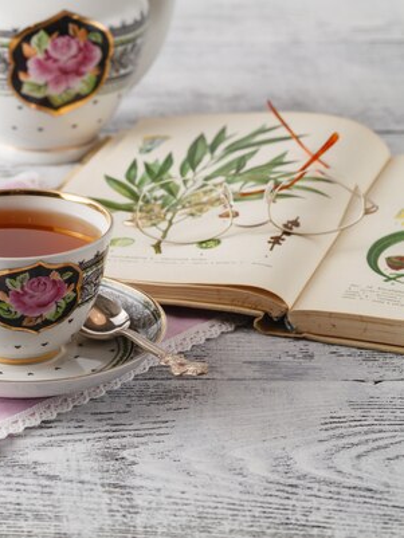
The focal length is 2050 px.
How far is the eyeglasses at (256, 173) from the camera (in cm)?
117.5
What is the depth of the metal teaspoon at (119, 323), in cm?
102.8
